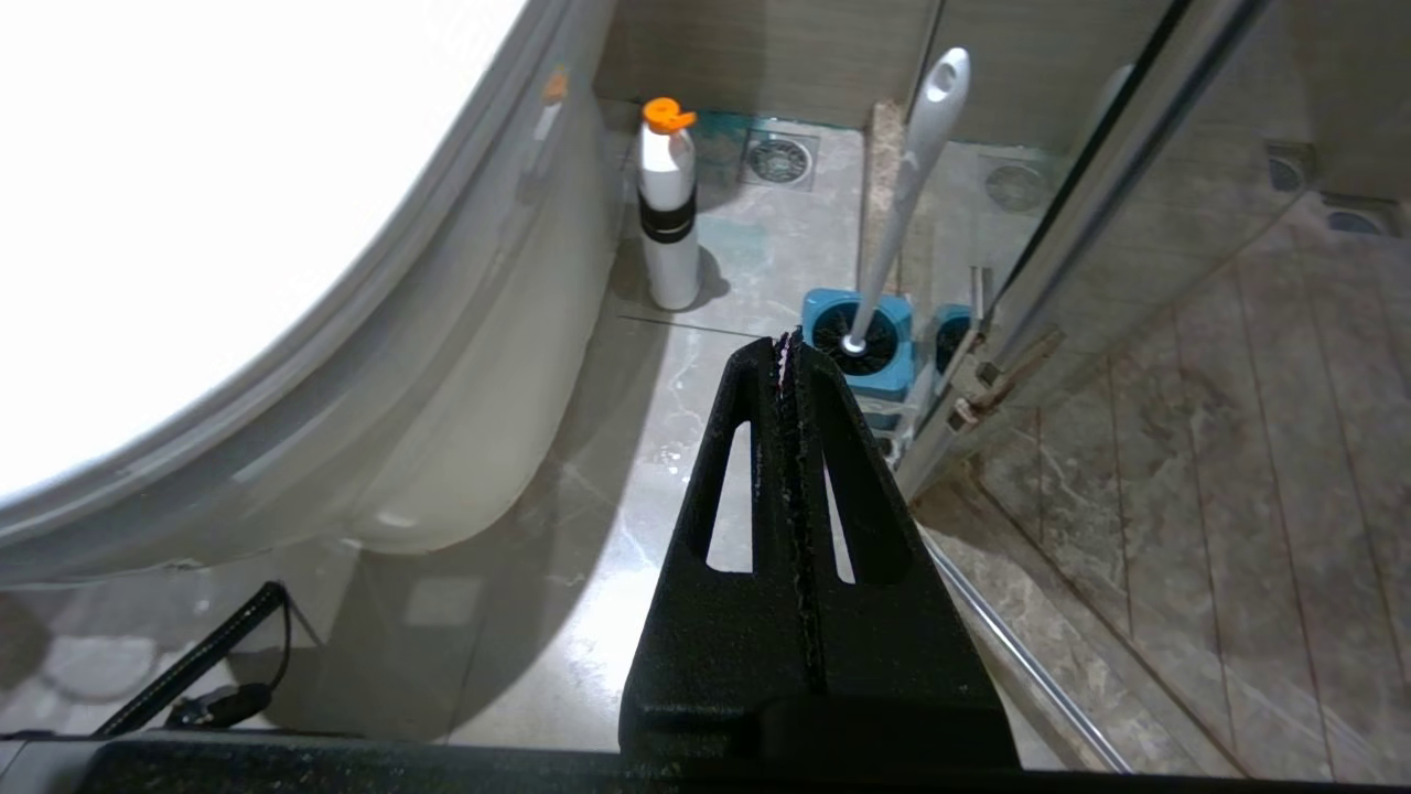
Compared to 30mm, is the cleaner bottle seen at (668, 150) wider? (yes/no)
yes
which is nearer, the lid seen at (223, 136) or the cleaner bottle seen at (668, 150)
the lid
